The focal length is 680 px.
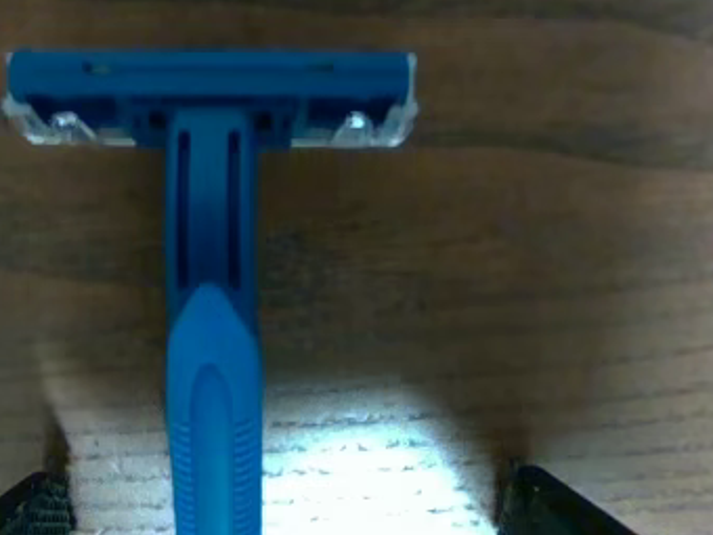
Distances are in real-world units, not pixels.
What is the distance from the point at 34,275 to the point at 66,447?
0.025 m

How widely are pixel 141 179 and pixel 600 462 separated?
73mm

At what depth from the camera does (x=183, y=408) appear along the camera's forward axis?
69 millimetres

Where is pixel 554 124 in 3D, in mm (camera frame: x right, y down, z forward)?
(23, -17, 83)

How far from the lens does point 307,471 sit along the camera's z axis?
94 mm

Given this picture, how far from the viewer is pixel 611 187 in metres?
0.087

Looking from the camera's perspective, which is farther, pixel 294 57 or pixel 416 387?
pixel 416 387

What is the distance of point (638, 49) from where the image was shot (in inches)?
3.22

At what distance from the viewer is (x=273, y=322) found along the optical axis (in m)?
0.087

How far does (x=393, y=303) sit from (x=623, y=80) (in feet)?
0.123

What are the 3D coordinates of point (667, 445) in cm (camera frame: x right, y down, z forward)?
(4.3, 2.5, 10.0)

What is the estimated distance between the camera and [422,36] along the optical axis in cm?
7.8

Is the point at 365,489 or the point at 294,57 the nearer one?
the point at 294,57

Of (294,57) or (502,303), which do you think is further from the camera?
(502,303)

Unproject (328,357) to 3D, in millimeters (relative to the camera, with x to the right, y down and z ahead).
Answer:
(-4, 12, 89)

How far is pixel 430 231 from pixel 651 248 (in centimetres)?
2.8

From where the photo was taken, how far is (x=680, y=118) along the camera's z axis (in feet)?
0.279

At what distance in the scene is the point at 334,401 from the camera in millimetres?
91

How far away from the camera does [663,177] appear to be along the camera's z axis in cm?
8.7

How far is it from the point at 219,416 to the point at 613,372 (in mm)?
55
